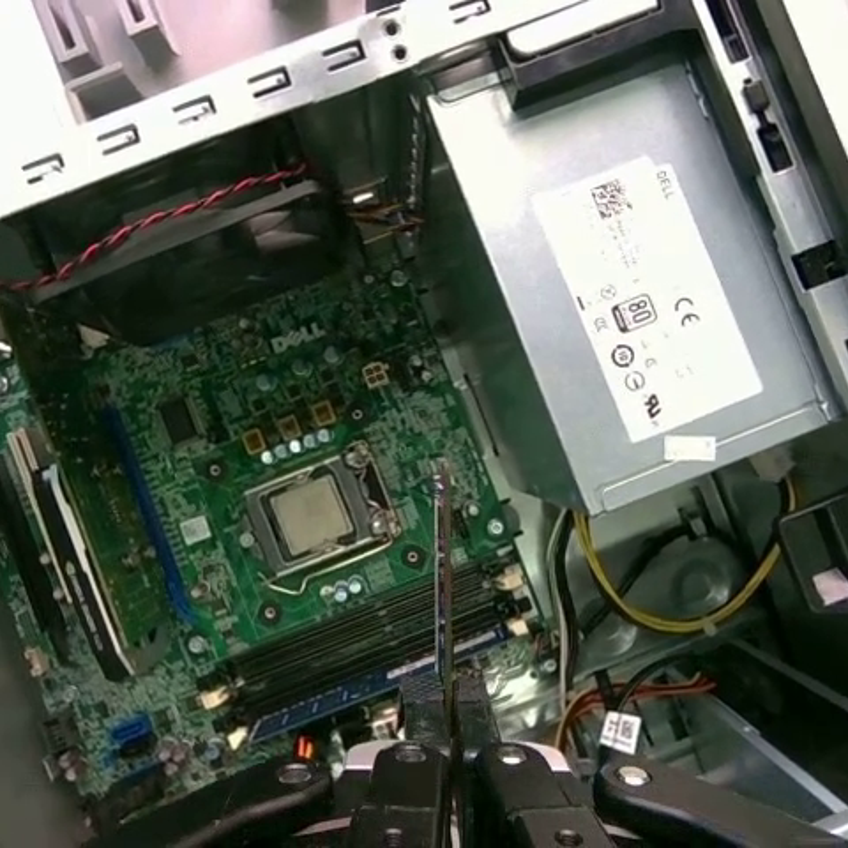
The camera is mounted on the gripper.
Operator: Would the gripper, opening to 0.03 m, be too small for the processor socket located at column 322, row 516?
A) Yes
B) No
Robot: A
Operator: Does the motherboard located at column 204, row 507 need to be pushed right or left to be horizontally centred in the photo?
A) left
B) right
Robot: B
